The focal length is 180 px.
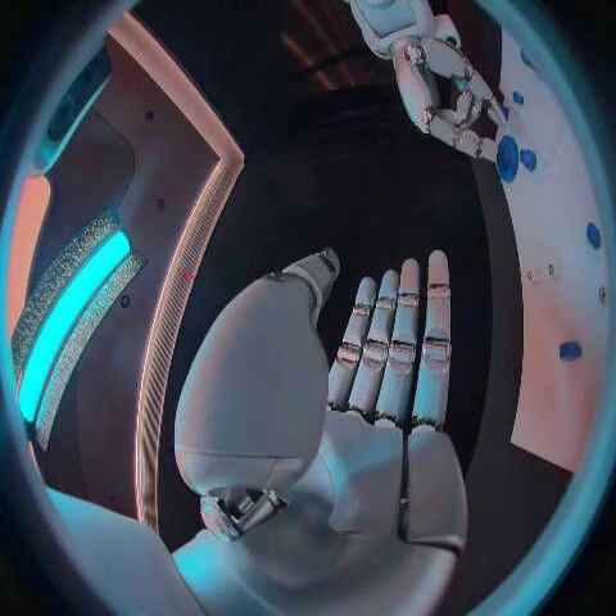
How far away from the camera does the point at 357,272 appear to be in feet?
2.222

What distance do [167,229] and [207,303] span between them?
0.550 m

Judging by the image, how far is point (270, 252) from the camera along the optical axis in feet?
2.989

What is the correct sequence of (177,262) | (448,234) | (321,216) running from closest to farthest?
(448,234) → (321,216) → (177,262)

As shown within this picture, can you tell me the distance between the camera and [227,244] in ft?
3.663

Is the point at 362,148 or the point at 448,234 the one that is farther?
the point at 362,148

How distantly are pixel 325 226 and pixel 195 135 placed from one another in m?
1.225

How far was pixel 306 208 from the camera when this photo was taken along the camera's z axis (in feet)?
2.891

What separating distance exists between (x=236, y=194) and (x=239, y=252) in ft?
1.791

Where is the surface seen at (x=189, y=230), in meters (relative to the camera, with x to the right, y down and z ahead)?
(-0.936, -0.475, 1.099)

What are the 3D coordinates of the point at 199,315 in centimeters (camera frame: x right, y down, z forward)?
(-78.5, 4.4, 108.2)

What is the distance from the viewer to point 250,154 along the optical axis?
4.475 feet

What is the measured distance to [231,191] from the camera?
1.317 m

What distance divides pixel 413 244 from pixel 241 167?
1.537 metres

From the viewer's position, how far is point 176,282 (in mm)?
1092

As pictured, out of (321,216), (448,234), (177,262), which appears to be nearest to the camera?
(448,234)

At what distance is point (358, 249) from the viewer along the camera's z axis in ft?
2.296

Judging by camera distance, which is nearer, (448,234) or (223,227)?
(448,234)

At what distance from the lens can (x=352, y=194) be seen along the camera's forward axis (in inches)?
30.74

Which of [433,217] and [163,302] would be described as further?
[163,302]

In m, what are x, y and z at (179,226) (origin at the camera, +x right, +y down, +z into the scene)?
(-0.986, -0.484, 1.027)

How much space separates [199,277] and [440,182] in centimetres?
161.7

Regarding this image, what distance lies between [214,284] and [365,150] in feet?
3.797
